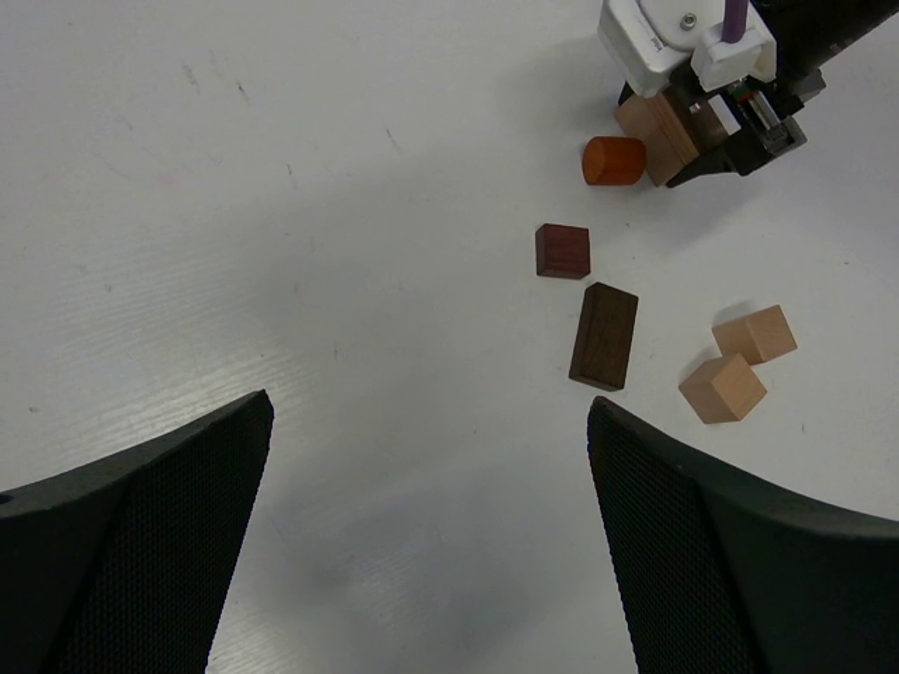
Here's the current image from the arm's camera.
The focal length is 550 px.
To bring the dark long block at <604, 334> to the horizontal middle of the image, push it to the left.
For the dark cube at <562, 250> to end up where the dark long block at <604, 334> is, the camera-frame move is 2.3 centimeters right, 5.0 centimeters down and 0.6 centimeters back.
